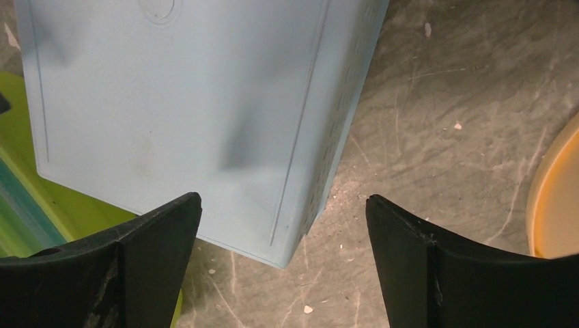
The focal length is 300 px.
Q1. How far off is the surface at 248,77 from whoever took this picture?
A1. 145 mm.

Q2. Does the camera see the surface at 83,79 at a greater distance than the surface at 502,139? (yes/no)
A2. No.

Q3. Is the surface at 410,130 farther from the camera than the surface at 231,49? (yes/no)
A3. Yes.

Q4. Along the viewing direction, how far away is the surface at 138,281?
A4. 91 mm.

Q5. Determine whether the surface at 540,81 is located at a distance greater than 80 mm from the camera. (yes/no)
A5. Yes.

